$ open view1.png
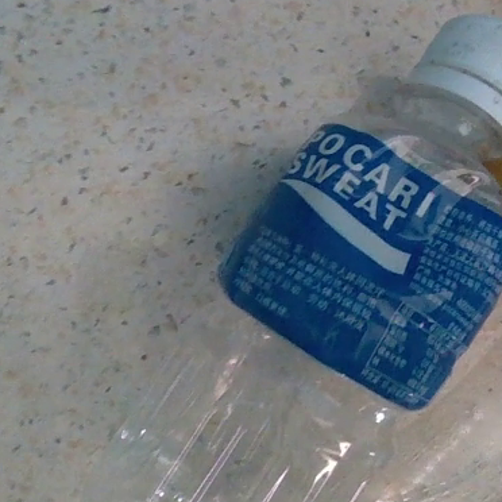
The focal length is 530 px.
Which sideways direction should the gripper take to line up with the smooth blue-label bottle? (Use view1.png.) Right
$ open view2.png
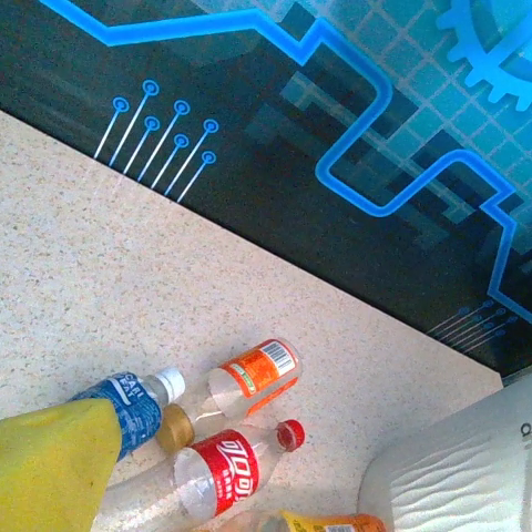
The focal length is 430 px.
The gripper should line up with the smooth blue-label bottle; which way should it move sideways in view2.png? Left
